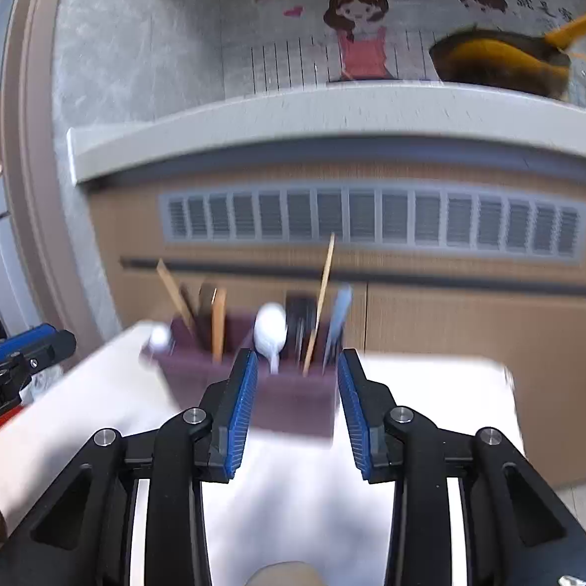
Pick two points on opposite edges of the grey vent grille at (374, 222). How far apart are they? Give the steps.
Actual size: about 7.5 cm
Endpoints: (373, 246), (376, 180)
Size in pixels = sqrt((376 - 373)^2 + (246 - 180)^2) = 66 px
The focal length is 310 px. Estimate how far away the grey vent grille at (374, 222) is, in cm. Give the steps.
Distance from the camera = focal length * actual size / size in pixels = 310 * 7.5 / 66 = 35.2 cm
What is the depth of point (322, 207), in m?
0.348
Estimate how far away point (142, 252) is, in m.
0.475
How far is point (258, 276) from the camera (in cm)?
42.5
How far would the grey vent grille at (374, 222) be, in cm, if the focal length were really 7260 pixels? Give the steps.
Distance from the camera = focal length * actual size / size in pixels = 7260 * 7.5 / 66 = 825.0 cm
